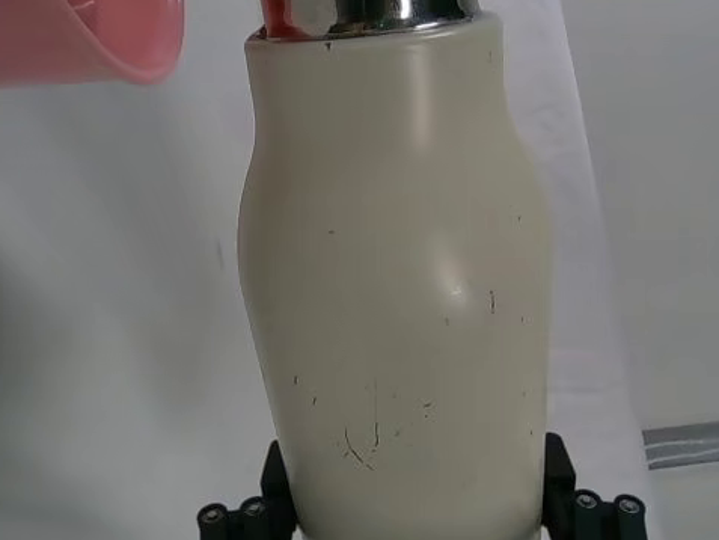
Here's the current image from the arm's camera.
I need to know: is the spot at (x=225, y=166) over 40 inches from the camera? No.
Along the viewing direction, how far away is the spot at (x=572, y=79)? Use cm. 59.1 centimetres.
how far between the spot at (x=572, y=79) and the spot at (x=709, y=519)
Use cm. 56.2 centimetres.
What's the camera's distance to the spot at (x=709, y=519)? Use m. 0.709 metres.
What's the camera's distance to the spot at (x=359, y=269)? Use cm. 11.6 centimetres.
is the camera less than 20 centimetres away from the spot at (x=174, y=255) No.
